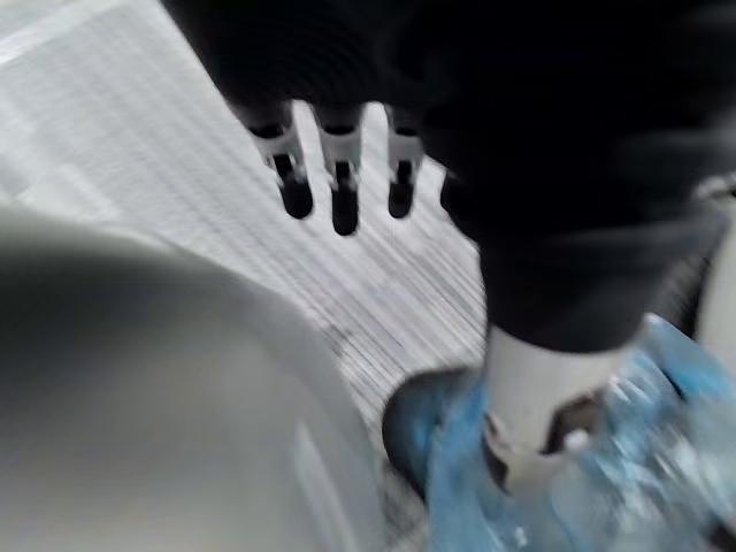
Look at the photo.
Which of the point at (661, 202) and the point at (390, 522) is the camera farther from? Tell me briefly.
Answer: The farther one is the point at (390, 522).
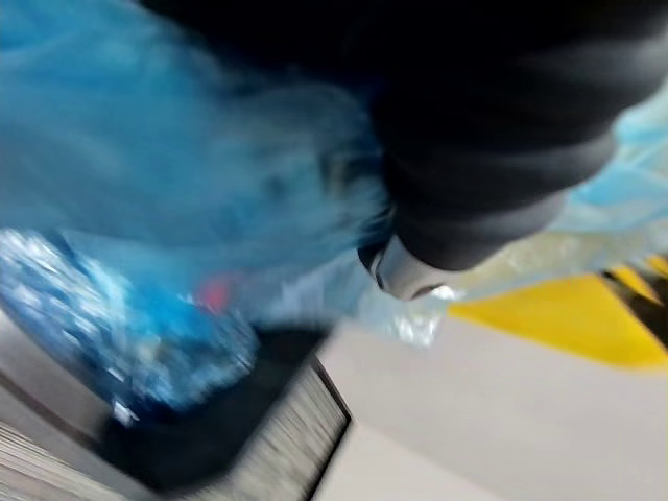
Which of the point at (351, 194) and the point at (494, 191) is the camera farther from? Tell me briefly.
Answer: The farther one is the point at (351, 194).
